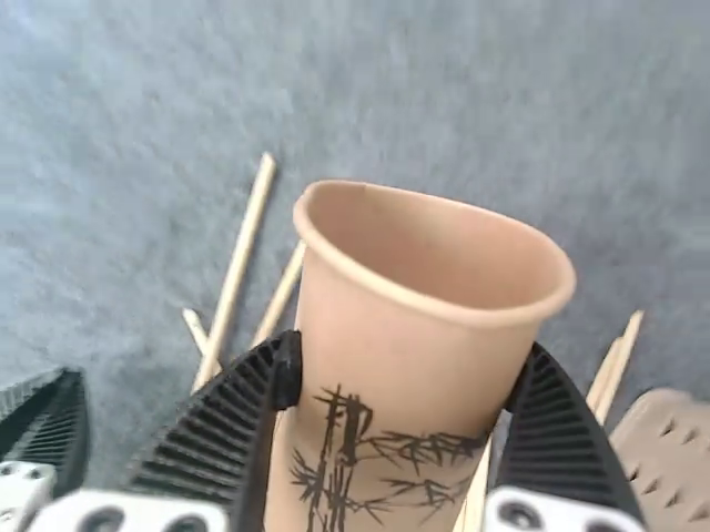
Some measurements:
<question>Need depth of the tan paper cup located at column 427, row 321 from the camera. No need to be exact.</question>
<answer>Approx. 0.09 m</answer>
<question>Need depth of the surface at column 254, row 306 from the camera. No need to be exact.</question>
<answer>Approx. 0.26 m</answer>
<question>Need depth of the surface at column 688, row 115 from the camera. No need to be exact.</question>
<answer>Approx. 0.27 m</answer>
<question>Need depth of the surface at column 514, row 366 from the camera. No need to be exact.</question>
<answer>Approx. 0.11 m</answer>
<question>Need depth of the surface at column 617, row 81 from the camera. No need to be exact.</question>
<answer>Approx. 0.27 m</answer>
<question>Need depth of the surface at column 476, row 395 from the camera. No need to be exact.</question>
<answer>Approx. 0.10 m</answer>
